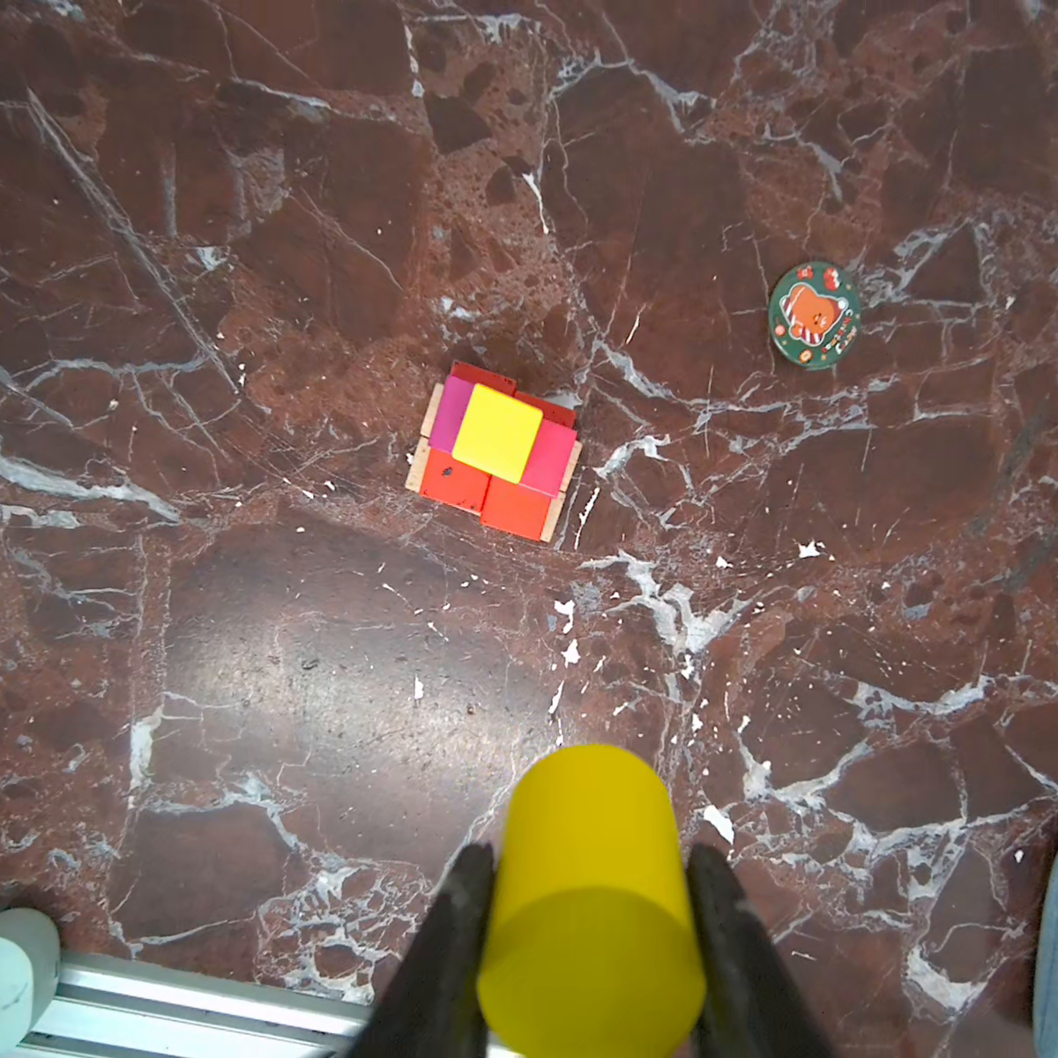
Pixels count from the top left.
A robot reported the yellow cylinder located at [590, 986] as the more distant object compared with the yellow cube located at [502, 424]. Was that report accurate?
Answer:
no
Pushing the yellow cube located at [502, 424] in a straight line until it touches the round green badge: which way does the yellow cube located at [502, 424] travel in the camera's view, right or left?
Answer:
right
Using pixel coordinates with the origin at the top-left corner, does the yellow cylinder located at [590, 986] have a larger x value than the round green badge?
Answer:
no
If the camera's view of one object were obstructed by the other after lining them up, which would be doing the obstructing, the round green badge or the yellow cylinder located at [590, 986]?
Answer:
the yellow cylinder
